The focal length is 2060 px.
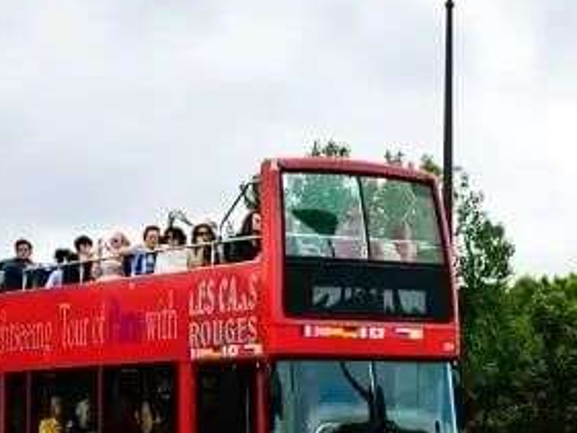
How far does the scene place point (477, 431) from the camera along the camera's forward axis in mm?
72148

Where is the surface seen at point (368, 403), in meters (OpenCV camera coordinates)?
(0.82, 1.91, 21.11)

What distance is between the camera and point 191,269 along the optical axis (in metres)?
21.9

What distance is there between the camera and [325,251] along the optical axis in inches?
828

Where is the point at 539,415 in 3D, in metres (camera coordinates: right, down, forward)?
(8.80, 6.99, 72.30)

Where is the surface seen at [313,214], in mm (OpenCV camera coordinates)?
(252, -21, 21031)

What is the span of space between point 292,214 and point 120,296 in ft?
9.60

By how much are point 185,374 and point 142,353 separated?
0.80 metres

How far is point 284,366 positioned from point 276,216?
151 centimetres

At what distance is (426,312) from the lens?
70.8 feet

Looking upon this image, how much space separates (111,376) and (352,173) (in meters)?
3.83

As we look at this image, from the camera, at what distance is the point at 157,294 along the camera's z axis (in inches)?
881

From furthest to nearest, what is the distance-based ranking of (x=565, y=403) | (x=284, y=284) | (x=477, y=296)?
(x=565, y=403)
(x=477, y=296)
(x=284, y=284)

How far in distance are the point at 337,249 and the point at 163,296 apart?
2266mm

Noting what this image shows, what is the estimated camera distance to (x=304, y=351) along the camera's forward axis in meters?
20.6

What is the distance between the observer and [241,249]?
21.4 metres

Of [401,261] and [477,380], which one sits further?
[477,380]

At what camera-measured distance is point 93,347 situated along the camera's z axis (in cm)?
2324

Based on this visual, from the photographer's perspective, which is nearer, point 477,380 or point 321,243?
point 321,243

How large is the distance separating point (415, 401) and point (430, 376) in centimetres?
31

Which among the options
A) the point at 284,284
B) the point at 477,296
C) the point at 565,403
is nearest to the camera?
the point at 284,284

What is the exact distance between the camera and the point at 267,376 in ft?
67.6
